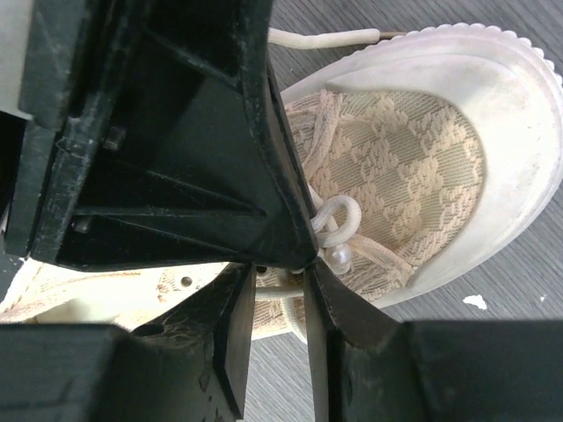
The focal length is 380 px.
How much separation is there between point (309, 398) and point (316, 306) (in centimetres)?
13.6

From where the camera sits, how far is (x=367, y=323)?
0.078 m

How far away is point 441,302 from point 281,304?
0.082m

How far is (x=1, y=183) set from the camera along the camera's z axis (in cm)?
7.3

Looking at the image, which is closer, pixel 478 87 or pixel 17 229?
pixel 17 229

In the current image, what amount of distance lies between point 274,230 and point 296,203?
0.015 meters

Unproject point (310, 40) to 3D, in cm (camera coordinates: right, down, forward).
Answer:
(1.3, -7.5, 16.6)

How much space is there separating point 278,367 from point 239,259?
0.117 meters

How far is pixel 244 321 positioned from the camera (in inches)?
4.79

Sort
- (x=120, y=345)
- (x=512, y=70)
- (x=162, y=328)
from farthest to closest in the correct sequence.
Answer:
(x=512, y=70)
(x=162, y=328)
(x=120, y=345)

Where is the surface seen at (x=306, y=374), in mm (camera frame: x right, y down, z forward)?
(14, 90, 207)

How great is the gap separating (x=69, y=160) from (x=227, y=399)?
0.204 feet

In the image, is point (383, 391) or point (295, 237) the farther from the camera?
point (295, 237)

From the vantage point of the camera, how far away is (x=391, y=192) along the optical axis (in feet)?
0.461

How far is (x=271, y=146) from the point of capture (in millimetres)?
78

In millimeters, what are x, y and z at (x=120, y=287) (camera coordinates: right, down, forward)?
(-66, 32, 156)

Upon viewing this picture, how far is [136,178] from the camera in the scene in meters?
0.085

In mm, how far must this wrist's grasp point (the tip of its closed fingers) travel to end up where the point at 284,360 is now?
87

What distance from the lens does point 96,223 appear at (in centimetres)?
9.5

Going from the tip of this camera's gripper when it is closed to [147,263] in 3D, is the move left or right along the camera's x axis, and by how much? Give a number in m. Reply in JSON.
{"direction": "left", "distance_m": 0.034}

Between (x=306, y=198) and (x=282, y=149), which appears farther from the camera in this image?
(x=306, y=198)

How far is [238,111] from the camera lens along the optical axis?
0.254 ft

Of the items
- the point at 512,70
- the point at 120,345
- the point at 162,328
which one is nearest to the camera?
the point at 120,345

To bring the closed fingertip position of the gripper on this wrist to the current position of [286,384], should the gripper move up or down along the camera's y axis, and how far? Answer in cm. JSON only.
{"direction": "down", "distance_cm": 7.8}

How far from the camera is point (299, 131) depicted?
129 mm

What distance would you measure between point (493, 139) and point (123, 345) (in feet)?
0.369

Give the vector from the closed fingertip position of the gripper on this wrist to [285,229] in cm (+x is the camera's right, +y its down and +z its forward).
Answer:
(0.2, -1.5, -3.6)
